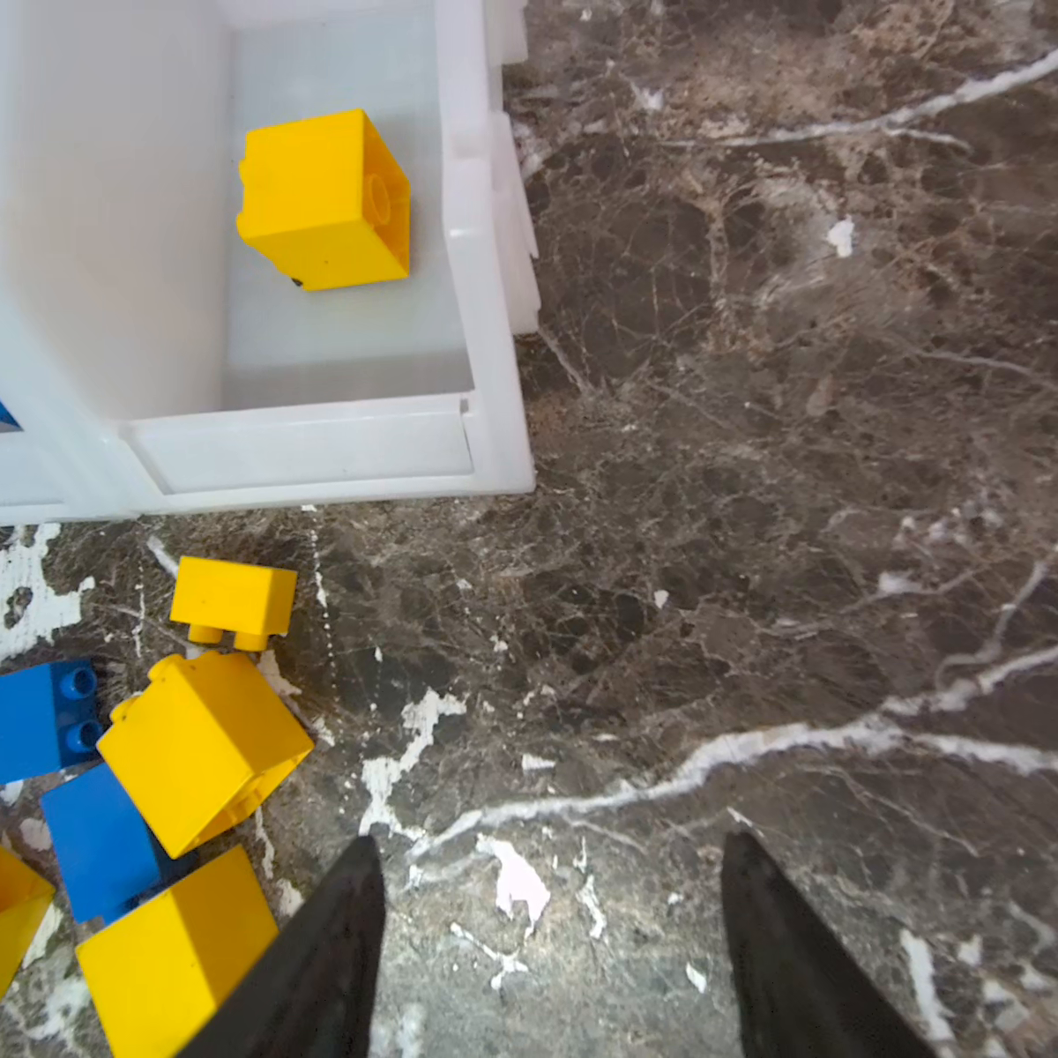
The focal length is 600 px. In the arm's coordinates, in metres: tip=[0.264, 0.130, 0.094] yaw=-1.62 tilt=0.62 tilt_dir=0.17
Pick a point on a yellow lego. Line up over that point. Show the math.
Yellow lego: pixel (327, 192)
Where the gripper would land: (586, 749)
Gap right in the image ≈ -0.068 m
Gap up in the image ≈ 0.149 m
Image right, in the arm's axes = (cos(yaw), sin(yaw)) = (cos(-1.62), sin(-1.62)) = (-0.049, -0.999)
Image up, in the arm's axes = (-sin(yaw), cos(yaw)) = (0.999, -0.049)
Move = gap right · image right + gap up · image up = -0.068 · (-0.049, -0.999) + 0.149 · (0.999, -0.049) = (0.152, 0.061) m
New position = tip + move = (0.264, 0.130) + (0.152, 0.061) = (0.416, 0.191) m
Distance to move = √(0.152² + 0.061²) = 0.164 m
Lined up before moving (within 0.02 m)? 0.164 ≥ 0.02, so no
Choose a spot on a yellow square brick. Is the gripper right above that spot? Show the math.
Yellow square brick: pixel (227, 597)
Where the gripper would land: (586, 749)
Gap right in the image ≈ -0.108 m
Gap up in the image ≈ 0.043 m
Image right, in the arm's axes = (cos(yaw), sin(yaw)) = (cos(-1.62), sin(-1.62)) = (-0.049, -0.999)
Image up, in the arm's axes = (-sin(yaw), cos(yaw)) = (0.999, -0.049)
Move = gap right · image right + gap up · image up = -0.108 · (-0.049, -0.999) + 0.043 · (0.999, -0.049) = (0.048, 0.106) m
New position = tip + move = (0.264, 0.130) + (0.048, 0.106) = (0.312, 0.236) m
Distance to move = √(0.048² + 0.106²) = 0.116 m
Lined up (within 0.02 m)? 0.116 ≥ 0.02, so no
